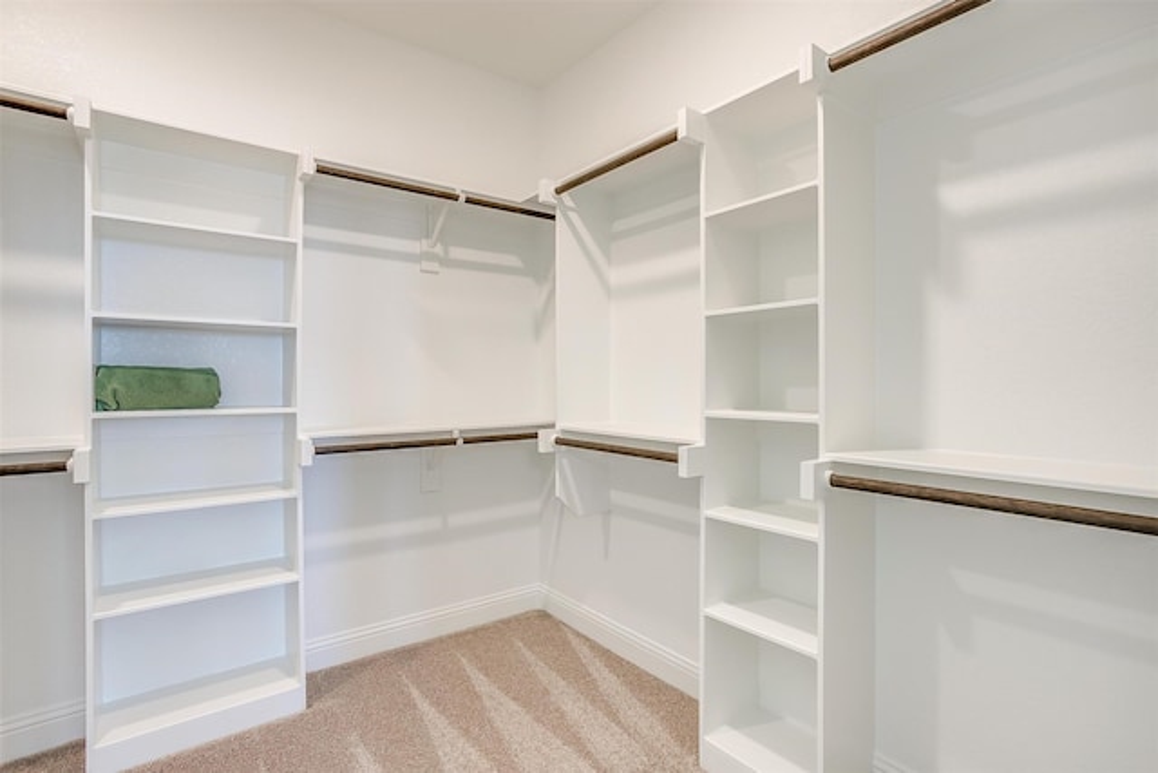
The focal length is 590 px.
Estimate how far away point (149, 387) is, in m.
1.88
